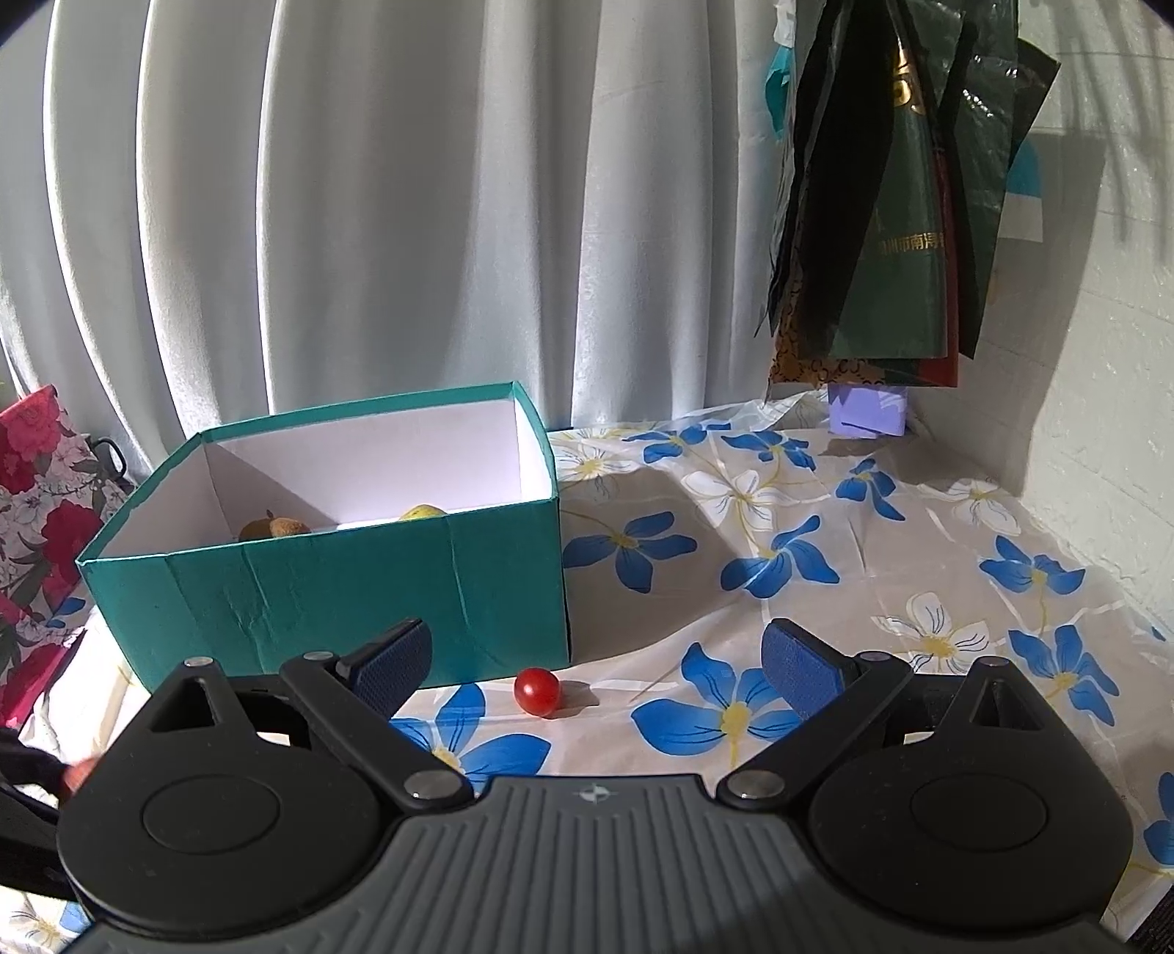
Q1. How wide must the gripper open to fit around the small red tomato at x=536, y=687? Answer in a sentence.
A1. That'd be about 24 millimetres.

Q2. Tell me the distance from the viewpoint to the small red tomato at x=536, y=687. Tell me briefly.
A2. About 265 millimetres from the camera.

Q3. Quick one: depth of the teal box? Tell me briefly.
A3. 216 millimetres, roughly.

